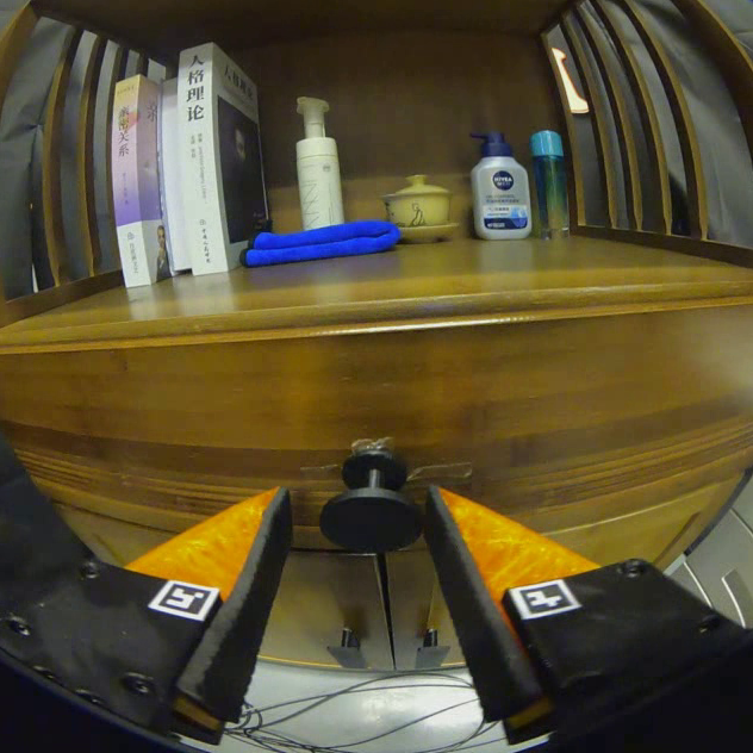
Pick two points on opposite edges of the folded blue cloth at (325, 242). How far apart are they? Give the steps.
Real size ≈ 13.2 cm
Edges: (245, 252), (400, 233)
Size in the image = √((400 − 245)² + (252 − 233)²) = 156 px
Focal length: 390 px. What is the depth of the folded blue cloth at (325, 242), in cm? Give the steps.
Depth = focal length × real size / size in the image = 390 × 13.2 / 156 = 33.0 cm
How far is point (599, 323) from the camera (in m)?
0.13
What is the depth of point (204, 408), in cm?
14.9
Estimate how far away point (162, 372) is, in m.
0.15
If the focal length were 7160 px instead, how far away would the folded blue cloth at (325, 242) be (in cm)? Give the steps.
Depth = focal length × real size / size in the image = 7160 × 13.2 / 156 = 605.8 cm
